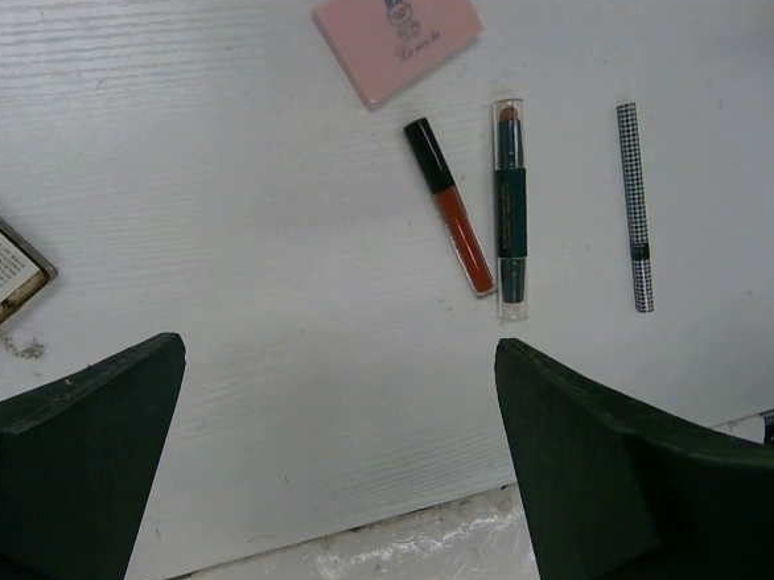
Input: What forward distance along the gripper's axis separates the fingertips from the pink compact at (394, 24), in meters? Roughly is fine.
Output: 0.18m
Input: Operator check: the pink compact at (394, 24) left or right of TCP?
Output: right
